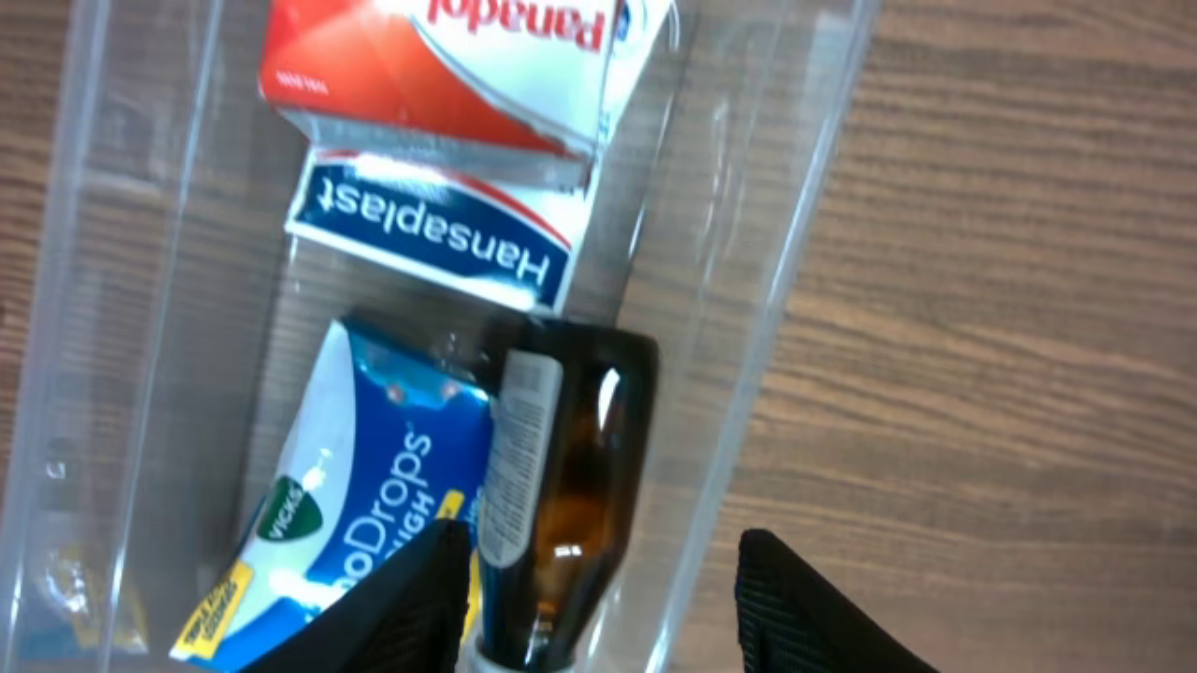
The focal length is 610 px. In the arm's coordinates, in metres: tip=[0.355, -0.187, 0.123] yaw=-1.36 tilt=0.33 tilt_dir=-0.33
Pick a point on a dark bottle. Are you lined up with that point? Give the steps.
Dark bottle: at (580, 372)
Where the gripper would land: (559, 439)
Offset right in the picture ≈ 0.005 m
Offset up in the picture ≈ 0.015 m
Picture right, in the arm's axes = (cos(yaw), sin(yaw)) = (cos(-1.36), sin(-1.36)) = (0.209, -0.978)
Picture up, in the arm's axes = (-sin(yaw), cos(yaw)) = (0.978, 0.209)
Move = offset right × picture right + offset up × picture up = 0.005 × (0.209, -0.978) + 0.015 × (0.978, 0.209) = (0.016, -0.002) m
Goal = tip + move = (0.355, -0.187) + (0.016, -0.002) = (0.371, -0.189) m
Length of the move = √(0.016² + (-0.002)²) = 0.016 m
Lined up (within 0.02 m)? 0.016 < 0.02, so yes
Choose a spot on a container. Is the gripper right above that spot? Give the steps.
Container: at (189, 301)
Where the gripper would land: (559, 439)
Offset right in the picture ≈ -0.115 m
Offset up in the picture ≈ 0.026 m
Picture right, in the arm's axes = (cos(yaw), sin(yaw)) = (cos(-1.36), sin(-1.36)) = (0.209, -0.978)
Picture up, in the arm's axes = (-sin(yaw), cos(yaw)) = (0.978, 0.209)
Move = offset right × picture right + offset up × picture up = -0.115 × (0.209, -0.978) + 0.026 × (0.978, 0.209) = (0.001, 0.118) m
Goal = tip + move = (0.355, -0.187) + (0.001, 0.118) = (0.356, -0.069) m
Length of the move = √(0.001² + 0.118²) = 0.118 m
Lined up (within 0.02 m)? 0.118 ≥ 0.02, so no
